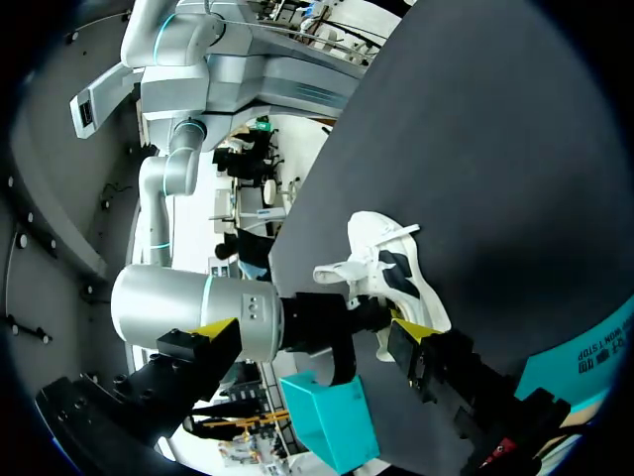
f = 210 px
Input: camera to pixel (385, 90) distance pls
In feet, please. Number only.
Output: 1.1
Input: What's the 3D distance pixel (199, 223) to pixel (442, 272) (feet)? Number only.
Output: 12.4
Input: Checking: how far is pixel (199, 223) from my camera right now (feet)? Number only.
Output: 10.9
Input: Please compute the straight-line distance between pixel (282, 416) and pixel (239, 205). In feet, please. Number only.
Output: 10.6
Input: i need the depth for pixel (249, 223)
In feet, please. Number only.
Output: 10.8
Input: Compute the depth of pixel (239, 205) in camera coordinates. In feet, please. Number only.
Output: 10.8
